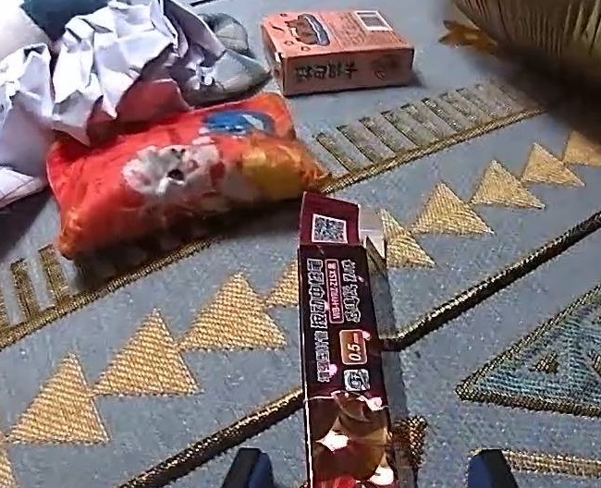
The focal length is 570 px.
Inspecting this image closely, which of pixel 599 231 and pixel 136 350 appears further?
pixel 599 231

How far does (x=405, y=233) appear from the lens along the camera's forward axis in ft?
0.585

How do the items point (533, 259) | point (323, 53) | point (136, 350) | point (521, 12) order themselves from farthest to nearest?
point (323, 53)
point (521, 12)
point (533, 259)
point (136, 350)

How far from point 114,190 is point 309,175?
0.057m

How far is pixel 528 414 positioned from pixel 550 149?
0.403 feet

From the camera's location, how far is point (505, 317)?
6.17 inches

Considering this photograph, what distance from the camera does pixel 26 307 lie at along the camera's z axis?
0.157 meters

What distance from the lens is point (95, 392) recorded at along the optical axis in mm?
138

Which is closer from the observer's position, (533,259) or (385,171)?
(533,259)

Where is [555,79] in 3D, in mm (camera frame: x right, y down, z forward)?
(123, -85, 254)

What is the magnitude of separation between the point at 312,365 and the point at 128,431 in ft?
0.162

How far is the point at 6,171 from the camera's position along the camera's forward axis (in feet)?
0.584

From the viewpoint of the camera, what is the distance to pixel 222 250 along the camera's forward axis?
17.2 cm

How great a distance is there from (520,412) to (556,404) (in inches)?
0.45

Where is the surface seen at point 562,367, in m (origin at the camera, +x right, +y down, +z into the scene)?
(0.073, 0.034, 0.145)

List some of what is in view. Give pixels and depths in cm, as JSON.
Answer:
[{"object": "long red box", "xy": [363, 442], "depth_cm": 11.6}]

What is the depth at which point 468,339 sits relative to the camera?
15.1 centimetres

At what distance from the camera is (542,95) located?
24.2cm
